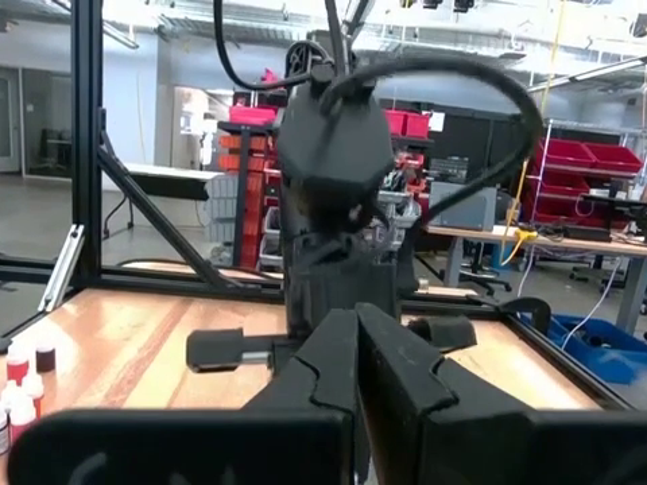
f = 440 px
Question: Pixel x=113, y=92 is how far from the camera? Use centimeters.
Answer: roughly 463.0 cm

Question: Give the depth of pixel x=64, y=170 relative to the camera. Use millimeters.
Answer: roughly 4611 mm

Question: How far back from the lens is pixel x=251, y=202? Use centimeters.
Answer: roughly 252.2 cm

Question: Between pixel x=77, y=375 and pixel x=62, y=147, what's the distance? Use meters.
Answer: roughly 4.964 m

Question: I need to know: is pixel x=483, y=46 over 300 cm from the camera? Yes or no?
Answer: yes

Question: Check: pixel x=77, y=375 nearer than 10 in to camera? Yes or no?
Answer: no

